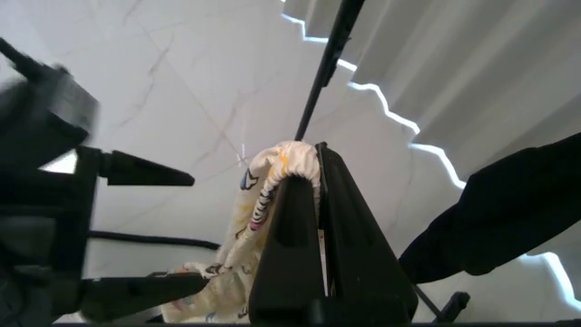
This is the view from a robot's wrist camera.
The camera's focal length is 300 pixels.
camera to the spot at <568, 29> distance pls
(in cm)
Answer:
Looks like 76.2 centimetres.
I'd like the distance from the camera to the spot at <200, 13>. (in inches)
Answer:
Approximately 54.0 inches.
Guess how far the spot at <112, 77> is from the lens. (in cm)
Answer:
The camera is 110.7 centimetres from the spot at <112, 77>.
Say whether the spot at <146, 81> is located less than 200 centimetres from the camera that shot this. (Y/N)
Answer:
Y
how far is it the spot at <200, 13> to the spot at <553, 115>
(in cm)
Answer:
Roughly 145.7 centimetres in a straight line.
